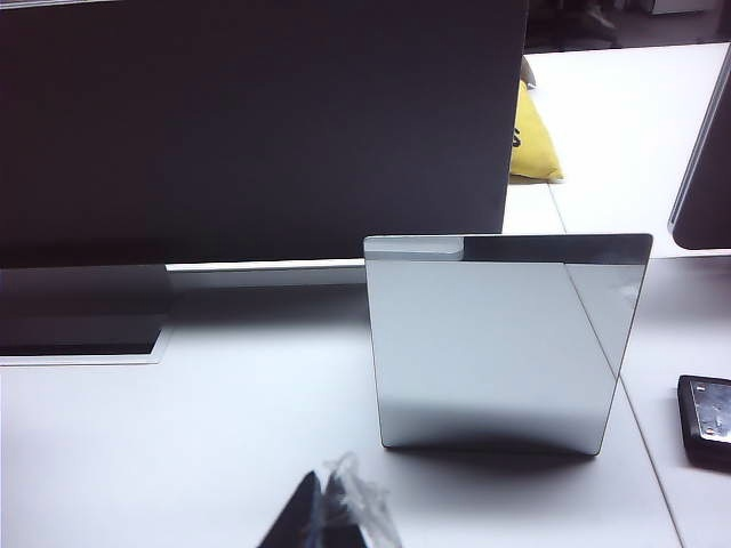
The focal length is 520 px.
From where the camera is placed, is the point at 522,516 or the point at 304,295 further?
the point at 304,295

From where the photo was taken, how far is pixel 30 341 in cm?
64.8

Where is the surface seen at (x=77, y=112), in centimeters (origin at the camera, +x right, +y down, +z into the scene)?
(-31.8, -17.2, 56.2)

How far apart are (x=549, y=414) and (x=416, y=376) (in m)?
0.124

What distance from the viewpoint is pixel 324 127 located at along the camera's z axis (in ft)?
1.837

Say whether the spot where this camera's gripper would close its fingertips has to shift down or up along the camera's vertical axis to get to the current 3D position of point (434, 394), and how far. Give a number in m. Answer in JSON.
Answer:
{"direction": "down", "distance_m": 0.070}

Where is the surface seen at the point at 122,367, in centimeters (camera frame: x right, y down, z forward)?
(-29.0, 11.0, 60.7)

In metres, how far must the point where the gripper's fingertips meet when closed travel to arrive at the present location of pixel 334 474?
0.419

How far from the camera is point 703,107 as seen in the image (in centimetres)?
97.1

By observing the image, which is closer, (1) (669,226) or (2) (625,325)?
(2) (625,325)

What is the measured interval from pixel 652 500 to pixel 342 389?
30.3cm

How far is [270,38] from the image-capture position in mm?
503

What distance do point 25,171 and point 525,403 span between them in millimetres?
613

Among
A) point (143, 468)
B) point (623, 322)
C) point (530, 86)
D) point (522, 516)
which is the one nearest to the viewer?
point (623, 322)

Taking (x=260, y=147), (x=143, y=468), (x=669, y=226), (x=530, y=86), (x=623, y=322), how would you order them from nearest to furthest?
(x=623, y=322)
(x=143, y=468)
(x=260, y=147)
(x=669, y=226)
(x=530, y=86)

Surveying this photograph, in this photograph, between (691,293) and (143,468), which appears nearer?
(143,468)

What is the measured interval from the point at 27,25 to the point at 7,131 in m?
0.135

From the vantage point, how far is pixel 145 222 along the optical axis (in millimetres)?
658

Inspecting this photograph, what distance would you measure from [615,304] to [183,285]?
1.782 ft

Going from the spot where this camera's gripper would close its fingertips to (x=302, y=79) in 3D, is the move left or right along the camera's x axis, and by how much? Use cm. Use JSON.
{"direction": "left", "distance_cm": 6.2}

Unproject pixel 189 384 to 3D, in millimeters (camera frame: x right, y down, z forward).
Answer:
(-204, 125, 580)

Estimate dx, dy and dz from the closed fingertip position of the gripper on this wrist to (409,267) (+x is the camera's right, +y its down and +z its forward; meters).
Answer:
(0.036, -0.041, 0.282)

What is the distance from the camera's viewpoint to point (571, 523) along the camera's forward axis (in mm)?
439

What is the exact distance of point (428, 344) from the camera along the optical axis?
42.0 centimetres

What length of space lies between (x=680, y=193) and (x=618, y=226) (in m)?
0.119

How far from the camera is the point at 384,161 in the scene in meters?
0.583

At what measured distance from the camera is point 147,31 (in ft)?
1.653
